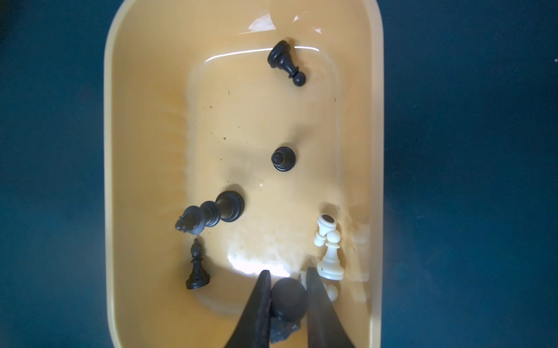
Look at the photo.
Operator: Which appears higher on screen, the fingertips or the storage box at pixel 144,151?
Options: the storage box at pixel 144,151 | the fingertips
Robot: the storage box at pixel 144,151
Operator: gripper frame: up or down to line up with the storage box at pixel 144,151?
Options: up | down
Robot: up
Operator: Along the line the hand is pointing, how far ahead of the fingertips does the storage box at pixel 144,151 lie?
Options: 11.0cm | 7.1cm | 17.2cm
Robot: 7.1cm
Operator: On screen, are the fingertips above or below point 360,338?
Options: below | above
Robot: above
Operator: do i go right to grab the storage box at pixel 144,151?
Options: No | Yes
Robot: No
